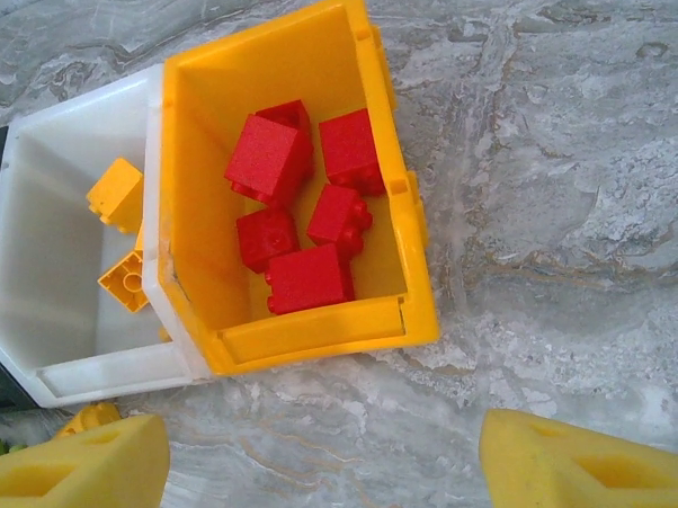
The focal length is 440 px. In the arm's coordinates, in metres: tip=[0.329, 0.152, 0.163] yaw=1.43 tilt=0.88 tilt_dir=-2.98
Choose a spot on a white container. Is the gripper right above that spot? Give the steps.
White container: pixel (59, 368)
Where the gripper would land: (422, 438)
Error right in the picture ≈ -0.196 m
Error up in the picture ≈ 0.042 m
Picture right, in the arm's axes = (cos(yaw), sin(yaw)) = (cos(1.43), sin(1.43)) = (0.140, 0.990)
Picture up, in the arm's axes = (-sin(yaw), cos(yaw)) = (-0.990, 0.140)
Move = error right * picture right + error up * picture up = -0.196 * (0.140, 0.990) + 0.042 * (-0.990, 0.140) = (-0.069, -0.188) m
Target = tip + move = (0.329, 0.152) + (-0.069, -0.188) = (0.260, -0.036) m
Distance to move = sqrt((-0.069)^2 + (-0.188)^2) = 0.200 m
Lined up (within 0.02 m)? 0.200 >= 0.02, so no
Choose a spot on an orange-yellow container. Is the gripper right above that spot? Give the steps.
Orange-yellow container: pixel (295, 335)
Where the gripper would land: (422, 438)
Error right in the picture ≈ -0.050 m
Error up in the picture ≈ 0.049 m
Picture right, in the arm's axes = (cos(yaw), sin(yaw)) = (cos(1.43), sin(1.43)) = (0.140, 0.990)
Picture up, in the arm's axes = (-sin(yaw), cos(yaw)) = (-0.990, 0.140)
Move = error right * picture right + error up * picture up = -0.050 * (0.140, 0.990) + 0.049 * (-0.990, 0.140) = (-0.056, -0.043) m
Target = tip + move = (0.329, 0.152) + (-0.056, -0.043) = (0.273, 0.109) m
Distance to move = sqrt((-0.056)^2 + (-0.043)^2) = 0.071 m
Lined up (within 0.02 m)? 0.071 >= 0.02, so no
